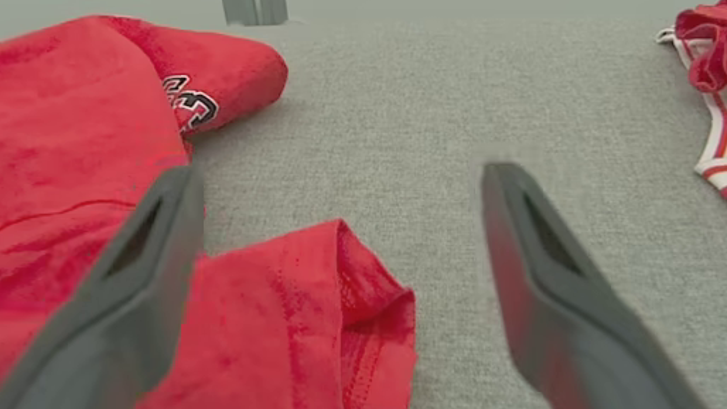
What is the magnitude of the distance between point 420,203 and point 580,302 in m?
0.218

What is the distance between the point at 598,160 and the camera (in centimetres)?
32.0

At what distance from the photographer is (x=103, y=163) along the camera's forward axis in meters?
0.270

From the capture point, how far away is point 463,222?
29.2cm

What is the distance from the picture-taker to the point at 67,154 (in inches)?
10.69

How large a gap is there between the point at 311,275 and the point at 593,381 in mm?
142

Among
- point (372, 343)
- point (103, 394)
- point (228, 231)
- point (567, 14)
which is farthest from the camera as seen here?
point (567, 14)

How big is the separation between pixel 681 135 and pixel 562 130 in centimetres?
5.4

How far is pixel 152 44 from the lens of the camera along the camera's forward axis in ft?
1.126

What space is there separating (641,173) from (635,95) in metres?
0.072

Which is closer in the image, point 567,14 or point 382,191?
point 382,191

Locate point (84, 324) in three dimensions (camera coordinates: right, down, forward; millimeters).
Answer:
(-31, 13, 77)

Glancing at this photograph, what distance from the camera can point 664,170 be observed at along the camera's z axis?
313mm

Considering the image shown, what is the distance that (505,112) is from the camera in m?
0.359

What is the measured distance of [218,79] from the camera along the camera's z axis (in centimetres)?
32.3

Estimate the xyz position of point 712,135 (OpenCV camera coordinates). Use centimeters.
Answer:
(15.6, -3.1, 32.0)

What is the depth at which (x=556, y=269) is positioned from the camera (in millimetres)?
89

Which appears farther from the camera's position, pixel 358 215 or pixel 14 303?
pixel 358 215

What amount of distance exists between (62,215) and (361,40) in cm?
25.7

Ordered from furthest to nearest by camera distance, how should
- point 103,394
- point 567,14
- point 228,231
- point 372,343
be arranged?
point 567,14 > point 228,231 > point 372,343 > point 103,394

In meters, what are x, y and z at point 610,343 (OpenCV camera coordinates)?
(0.027, 0.015, 0.080)

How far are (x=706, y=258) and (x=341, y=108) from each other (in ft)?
0.603
